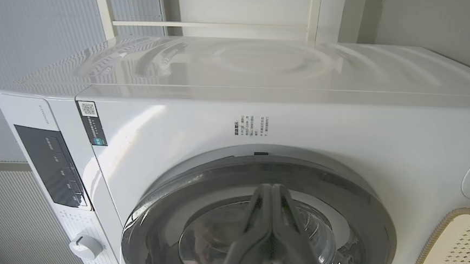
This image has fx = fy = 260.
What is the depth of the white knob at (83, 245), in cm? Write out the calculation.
Actual span: about 5.2 cm
Edges: (75, 237), (95, 257)
Apparent span = sqrt((95 - 75)^2 + (257 - 237)^2) = 28 px
Depth = focal length * actual span / apparent span = 260 * 5.2 / 28 = 48.3 cm
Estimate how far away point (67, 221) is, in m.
0.453
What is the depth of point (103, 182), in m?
0.404
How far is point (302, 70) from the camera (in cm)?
45.7
